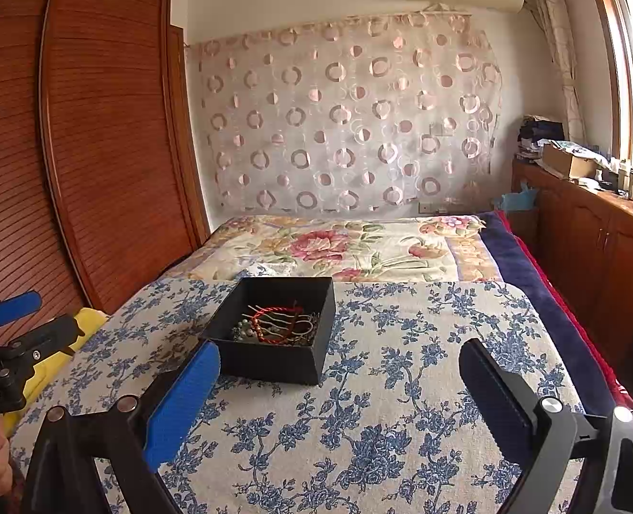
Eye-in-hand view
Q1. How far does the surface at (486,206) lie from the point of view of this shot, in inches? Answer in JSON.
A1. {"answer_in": 77}

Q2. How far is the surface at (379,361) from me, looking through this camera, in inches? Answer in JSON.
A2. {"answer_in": 12}

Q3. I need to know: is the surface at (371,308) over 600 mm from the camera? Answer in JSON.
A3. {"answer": false}

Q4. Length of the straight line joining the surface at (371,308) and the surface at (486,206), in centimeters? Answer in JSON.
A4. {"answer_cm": 203}

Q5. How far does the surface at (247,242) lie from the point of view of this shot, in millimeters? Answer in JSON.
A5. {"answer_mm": 1379}

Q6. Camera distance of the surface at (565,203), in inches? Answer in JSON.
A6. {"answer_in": 46}

